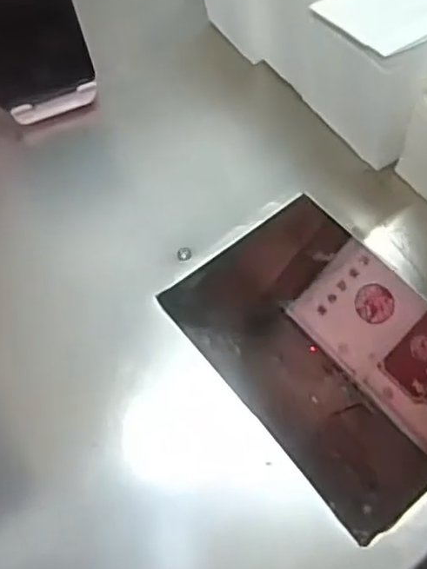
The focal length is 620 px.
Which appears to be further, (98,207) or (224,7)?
(98,207)

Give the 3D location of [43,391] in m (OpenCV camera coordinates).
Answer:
(-0.160, 0.096, 0.585)

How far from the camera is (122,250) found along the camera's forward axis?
21.20 inches

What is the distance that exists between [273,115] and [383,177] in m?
0.117

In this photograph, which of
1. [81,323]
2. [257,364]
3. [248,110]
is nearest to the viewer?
[257,364]

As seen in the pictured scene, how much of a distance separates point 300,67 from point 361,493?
0.279 meters

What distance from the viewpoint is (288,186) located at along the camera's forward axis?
0.510m

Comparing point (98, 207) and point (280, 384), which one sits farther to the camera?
point (98, 207)

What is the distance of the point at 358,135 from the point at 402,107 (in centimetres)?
5.0

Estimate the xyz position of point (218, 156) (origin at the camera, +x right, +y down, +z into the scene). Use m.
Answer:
(0.004, -0.108, 0.509)

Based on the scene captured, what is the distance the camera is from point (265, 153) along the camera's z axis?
50.7 centimetres

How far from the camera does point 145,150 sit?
0.507 metres

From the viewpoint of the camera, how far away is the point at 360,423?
1.555 ft

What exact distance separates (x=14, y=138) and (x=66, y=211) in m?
0.076

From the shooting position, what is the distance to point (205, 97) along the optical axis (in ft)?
1.654

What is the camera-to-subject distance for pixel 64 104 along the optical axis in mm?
458

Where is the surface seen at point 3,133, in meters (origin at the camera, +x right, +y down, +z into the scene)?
(-0.166, -0.121, 0.473)

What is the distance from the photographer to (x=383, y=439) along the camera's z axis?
0.475 metres

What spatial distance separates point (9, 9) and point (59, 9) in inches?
1.35

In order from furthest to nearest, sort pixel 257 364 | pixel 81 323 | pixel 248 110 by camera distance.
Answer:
pixel 81 323 > pixel 248 110 > pixel 257 364

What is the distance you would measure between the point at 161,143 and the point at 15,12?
156mm

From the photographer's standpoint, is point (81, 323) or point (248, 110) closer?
point (248, 110)

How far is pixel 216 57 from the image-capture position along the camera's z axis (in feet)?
1.642
